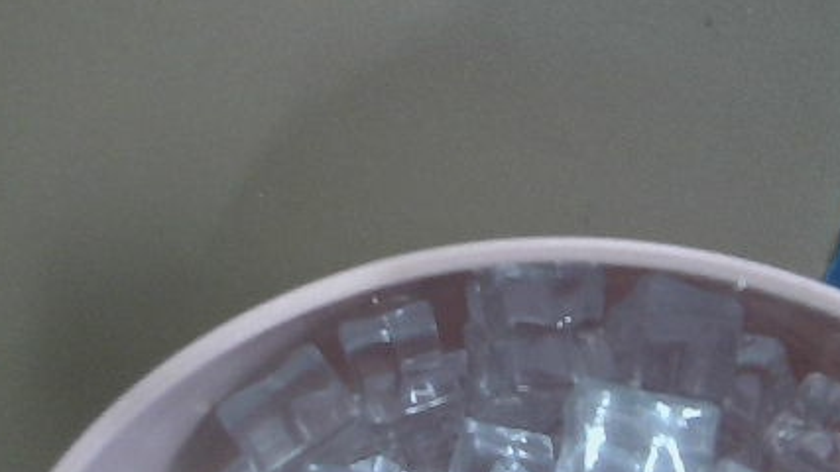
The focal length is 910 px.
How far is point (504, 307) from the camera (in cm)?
17.4
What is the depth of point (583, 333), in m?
0.172
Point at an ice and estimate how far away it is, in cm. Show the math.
Location: (292, 408)
Opposite edges: (238, 444), (335, 377)
Apparent size = sqrt((335 - 238)**2 + (444 - 377)**2) = 118 px
True size ~ 2.4 cm
Distance = focal length * true size / apparent size = 910 * 2.4 / 118 = 18.5 cm
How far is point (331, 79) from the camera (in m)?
0.225
